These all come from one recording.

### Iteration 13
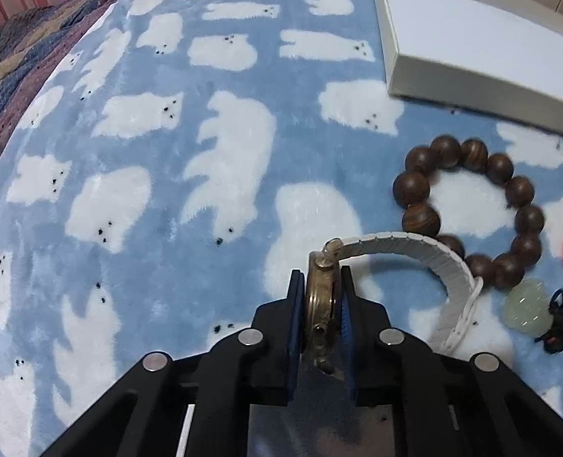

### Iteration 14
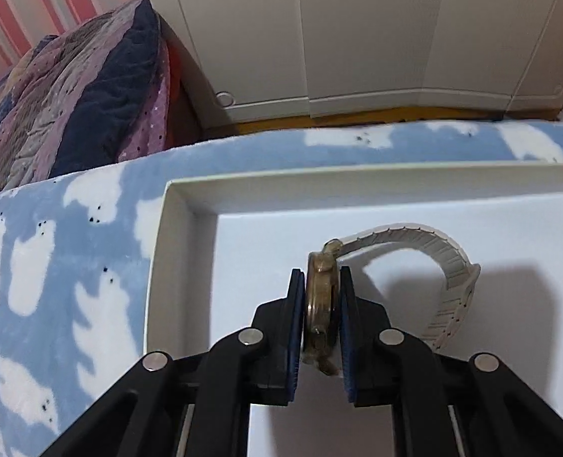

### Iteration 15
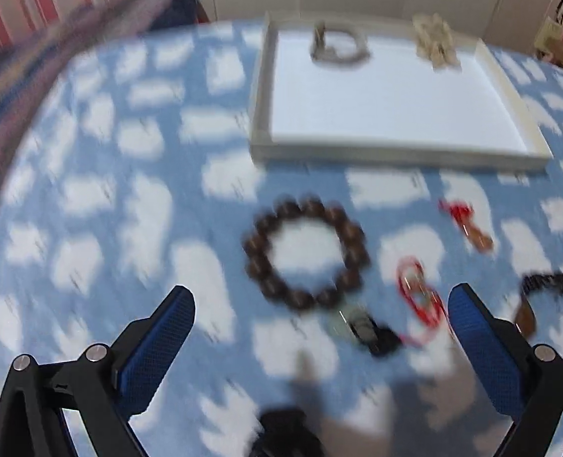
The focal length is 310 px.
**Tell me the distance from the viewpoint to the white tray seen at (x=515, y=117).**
~29.8 centimeters

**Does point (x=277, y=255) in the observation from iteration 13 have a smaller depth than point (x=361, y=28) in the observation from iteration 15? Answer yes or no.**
Yes

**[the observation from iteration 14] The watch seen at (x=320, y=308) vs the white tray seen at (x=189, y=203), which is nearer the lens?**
The watch

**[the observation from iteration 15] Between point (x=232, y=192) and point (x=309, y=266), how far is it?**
~9.4 centimeters

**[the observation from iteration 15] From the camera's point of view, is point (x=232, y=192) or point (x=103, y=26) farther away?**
Point (x=103, y=26)

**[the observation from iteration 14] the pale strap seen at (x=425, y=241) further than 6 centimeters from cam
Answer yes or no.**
Yes

